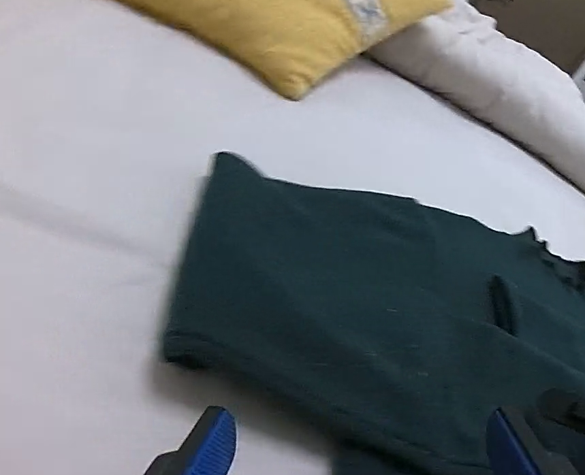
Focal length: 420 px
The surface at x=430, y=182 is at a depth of 17 inches.
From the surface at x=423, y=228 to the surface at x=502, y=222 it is 7 inches.
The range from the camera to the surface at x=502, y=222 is 17 inches.
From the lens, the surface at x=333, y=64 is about 20 inches away.
